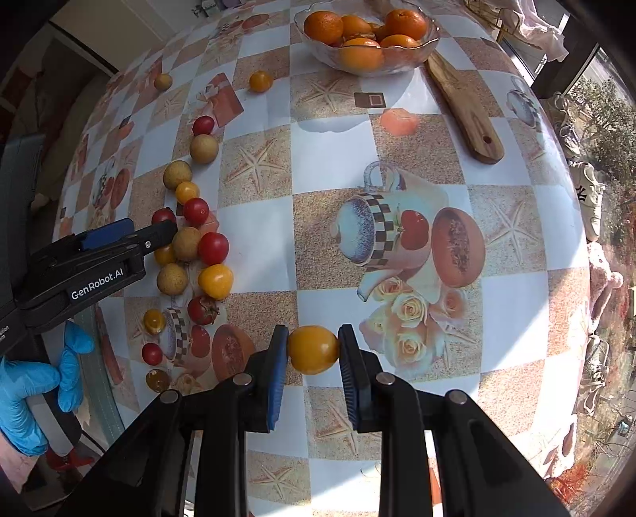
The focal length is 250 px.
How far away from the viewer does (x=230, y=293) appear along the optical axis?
167mm

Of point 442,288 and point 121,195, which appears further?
point 121,195

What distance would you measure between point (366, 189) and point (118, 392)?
0.33 meters

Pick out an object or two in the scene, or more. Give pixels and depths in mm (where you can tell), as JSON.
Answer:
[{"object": "wooden board", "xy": [463, 107], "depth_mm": 132}, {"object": "yellow cherry tomato", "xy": [313, 350], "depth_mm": 102}, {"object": "glass bowl", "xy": [431, 40]}]

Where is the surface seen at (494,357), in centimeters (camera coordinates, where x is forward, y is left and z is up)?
(12.4, -12.3, -5.8)

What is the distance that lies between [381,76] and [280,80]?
3.67 inches

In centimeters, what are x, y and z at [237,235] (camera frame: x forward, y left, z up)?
(16.9, 5.4, 2.6)

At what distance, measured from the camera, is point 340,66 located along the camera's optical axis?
0.15 meters

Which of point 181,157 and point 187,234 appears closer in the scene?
point 187,234

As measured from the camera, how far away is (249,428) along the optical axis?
2.53 inches

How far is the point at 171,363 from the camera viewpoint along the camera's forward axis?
175 mm

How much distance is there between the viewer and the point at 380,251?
0.15 metres

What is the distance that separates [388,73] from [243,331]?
0.748 feet

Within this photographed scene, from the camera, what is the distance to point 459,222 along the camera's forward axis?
0.14m

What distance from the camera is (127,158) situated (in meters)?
0.21

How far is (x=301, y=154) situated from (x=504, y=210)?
15.4 centimetres

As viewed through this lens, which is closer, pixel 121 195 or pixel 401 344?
pixel 401 344

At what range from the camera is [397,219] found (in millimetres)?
147
